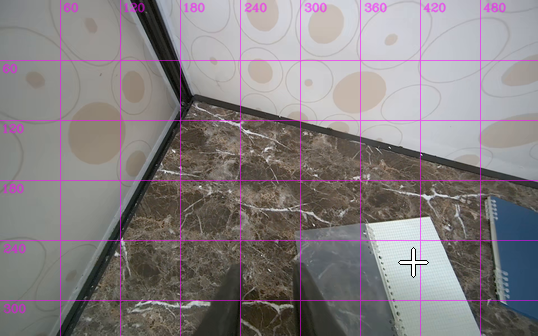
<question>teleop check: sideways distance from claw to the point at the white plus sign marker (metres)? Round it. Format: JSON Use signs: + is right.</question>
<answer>{"right_m": 0.29}</answer>
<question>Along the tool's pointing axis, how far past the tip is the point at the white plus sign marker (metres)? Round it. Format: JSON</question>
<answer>{"estimate_m": 0.19}</answer>
